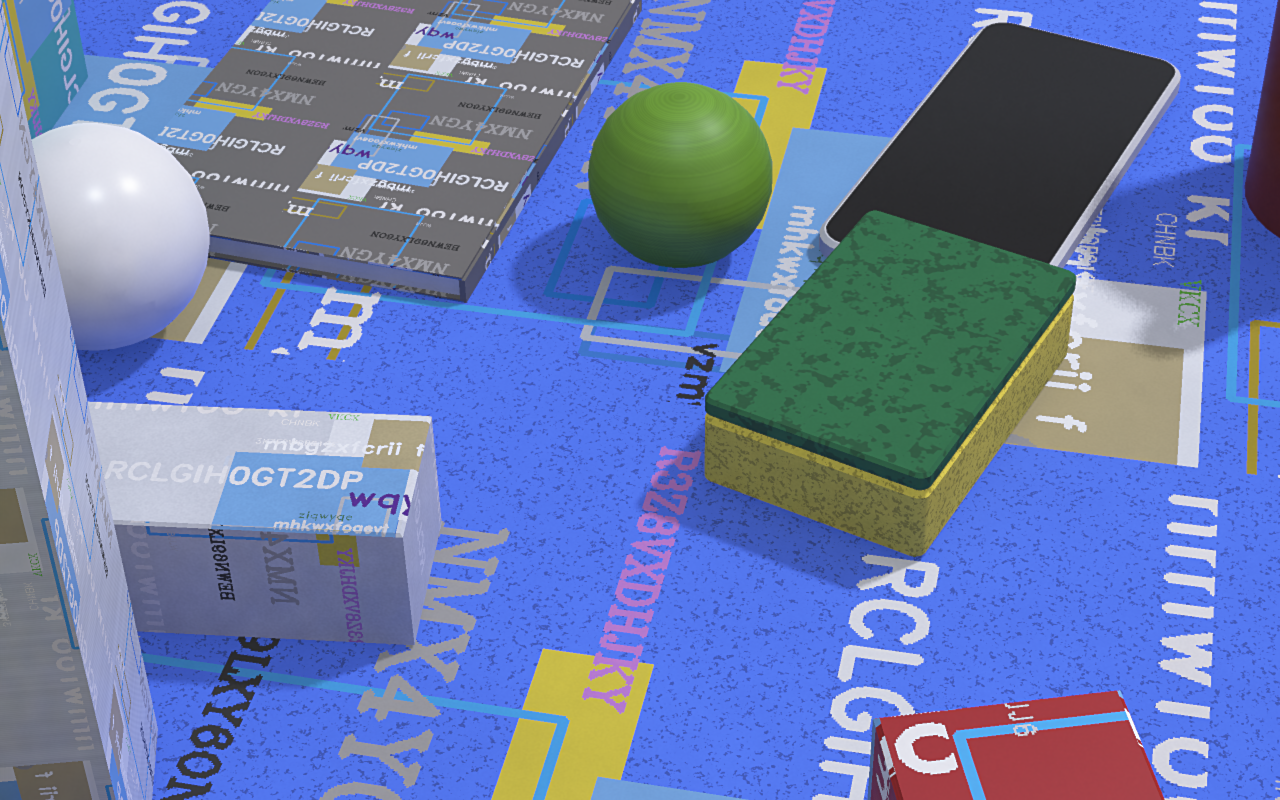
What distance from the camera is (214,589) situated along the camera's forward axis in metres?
0.60

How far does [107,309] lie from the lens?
26.33 inches

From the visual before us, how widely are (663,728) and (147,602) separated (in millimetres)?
137

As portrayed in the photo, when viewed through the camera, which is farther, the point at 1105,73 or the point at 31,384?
the point at 1105,73

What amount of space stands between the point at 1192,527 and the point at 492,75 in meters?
0.30

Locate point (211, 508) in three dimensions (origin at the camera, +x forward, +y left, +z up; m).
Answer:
(0.590, 0.108, -0.027)

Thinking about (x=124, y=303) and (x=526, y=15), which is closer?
(x=124, y=303)

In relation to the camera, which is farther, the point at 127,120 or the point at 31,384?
the point at 127,120

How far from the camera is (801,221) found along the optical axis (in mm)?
750

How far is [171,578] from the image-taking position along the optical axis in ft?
1.96

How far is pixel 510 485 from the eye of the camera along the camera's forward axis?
65.4cm

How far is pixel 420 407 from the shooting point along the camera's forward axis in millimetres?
681

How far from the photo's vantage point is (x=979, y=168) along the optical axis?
0.76 metres

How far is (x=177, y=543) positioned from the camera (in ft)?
1.94

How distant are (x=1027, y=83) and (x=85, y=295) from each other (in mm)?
326

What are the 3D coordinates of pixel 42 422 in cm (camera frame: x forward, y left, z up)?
(46.3, 11.8, -0.4)

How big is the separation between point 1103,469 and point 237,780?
0.830ft
